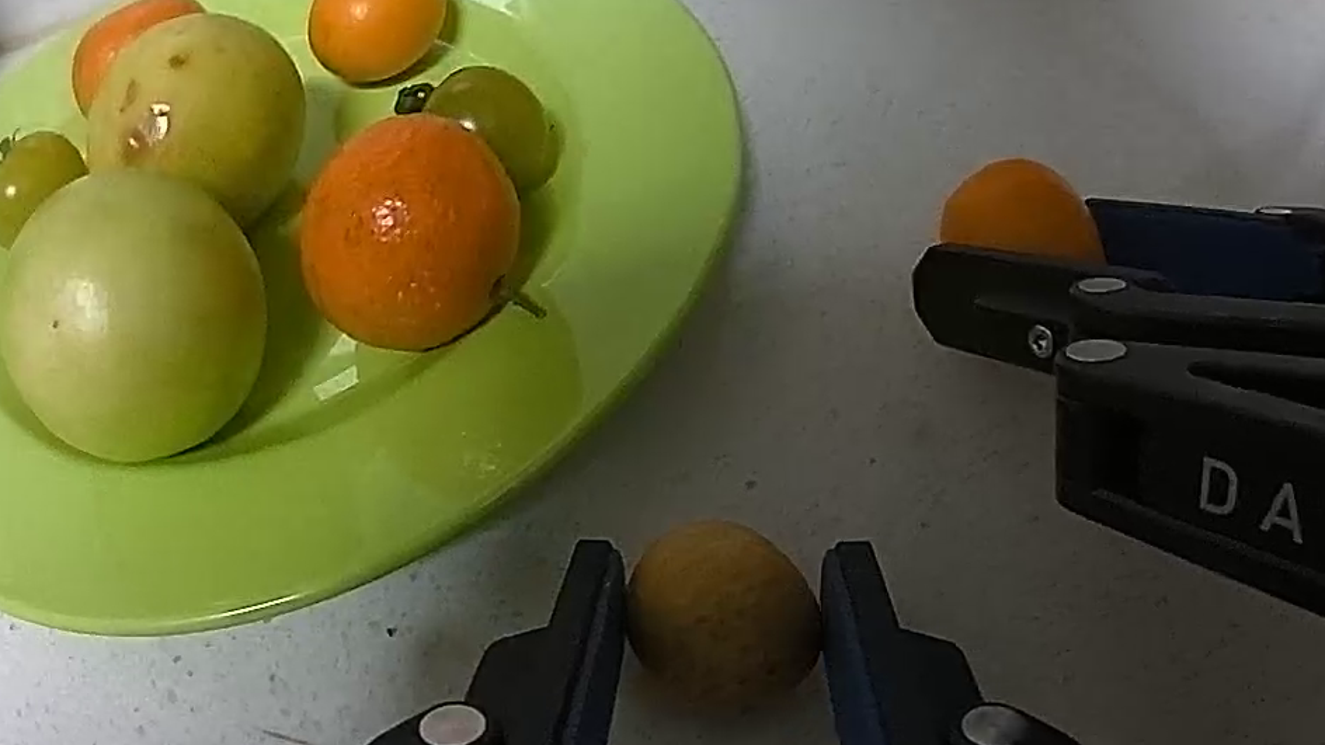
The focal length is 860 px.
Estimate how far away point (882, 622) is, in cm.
9.9
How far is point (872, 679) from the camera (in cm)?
8.9
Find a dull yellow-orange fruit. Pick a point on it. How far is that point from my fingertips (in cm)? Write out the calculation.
Where the fingertips would meet: at (719, 570), depth ≈ 13.1 cm
Dull yellow-orange fruit: at (722, 616), depth ≈ 10.8 cm
Ahead = object depth - fingertip depth = 10.8 - 13.1 = -2.3 cm
Right of the fingertips ≈ 0.0 cm
Down from the fingertips ≈ 0.0 cm
Distance = √(ahead² + right² + down²) = √((-2.3)² + 0.0² + 0.0²) = 2.3 cm
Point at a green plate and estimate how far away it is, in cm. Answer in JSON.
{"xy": [649, 97], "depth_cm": 18.3}
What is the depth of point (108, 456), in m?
0.12
